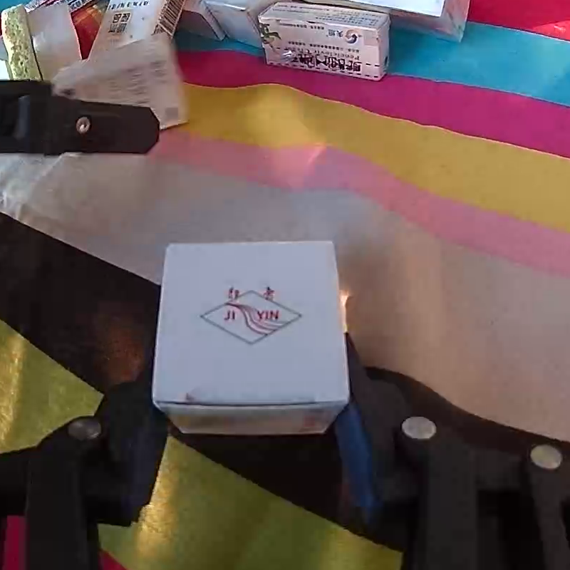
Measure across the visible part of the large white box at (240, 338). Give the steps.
Physical size ≈ 4.1 cm
Opposite edges: (156, 340), (343, 337)
Size in the image = √((343 - 156)² + (340 - 337)²) = 187 px
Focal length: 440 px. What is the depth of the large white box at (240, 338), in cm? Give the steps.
Depth = focal length · physical size / size in the image = 440 · 4.1 / 187 = 9.6 cm
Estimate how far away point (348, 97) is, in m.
0.22
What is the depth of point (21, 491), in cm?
6.3
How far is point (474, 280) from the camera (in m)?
0.14
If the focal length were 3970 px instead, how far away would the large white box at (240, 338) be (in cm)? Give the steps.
Depth = focal length · physical size / size in the image = 3970 · 4.1 / 187 = 87.0 cm
